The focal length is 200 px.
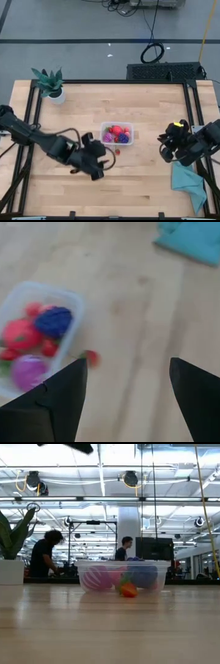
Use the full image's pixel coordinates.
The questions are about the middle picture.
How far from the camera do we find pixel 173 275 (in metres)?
0.397

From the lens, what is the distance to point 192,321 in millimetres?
352

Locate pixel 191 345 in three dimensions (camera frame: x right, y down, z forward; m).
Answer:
(0.138, 0.023, 0.333)

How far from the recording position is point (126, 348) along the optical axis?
33.2 cm

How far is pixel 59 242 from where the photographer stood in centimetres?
43.5

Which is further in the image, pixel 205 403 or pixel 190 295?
pixel 190 295

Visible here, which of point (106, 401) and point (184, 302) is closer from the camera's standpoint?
point (106, 401)

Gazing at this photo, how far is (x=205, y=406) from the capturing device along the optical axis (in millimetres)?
72

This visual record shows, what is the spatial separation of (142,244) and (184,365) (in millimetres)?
401

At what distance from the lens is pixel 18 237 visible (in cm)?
44.2

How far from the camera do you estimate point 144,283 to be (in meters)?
0.388

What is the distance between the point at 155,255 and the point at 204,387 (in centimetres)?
39.8

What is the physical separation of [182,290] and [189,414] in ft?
1.099

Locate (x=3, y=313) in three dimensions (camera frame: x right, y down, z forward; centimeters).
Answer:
(-16.2, -2.8, 30.3)

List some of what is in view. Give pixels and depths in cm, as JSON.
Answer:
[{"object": "teal cloth", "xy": [202, 236], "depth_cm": 39.2}]

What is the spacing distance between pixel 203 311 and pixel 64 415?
0.352 meters

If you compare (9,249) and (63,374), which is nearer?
(63,374)

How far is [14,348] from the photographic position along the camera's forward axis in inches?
11.48
